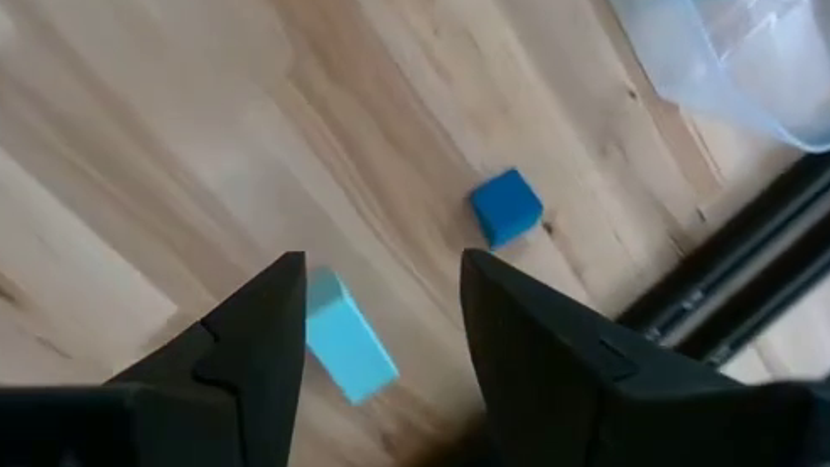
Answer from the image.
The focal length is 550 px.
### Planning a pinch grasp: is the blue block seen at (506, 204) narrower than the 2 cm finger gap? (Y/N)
N

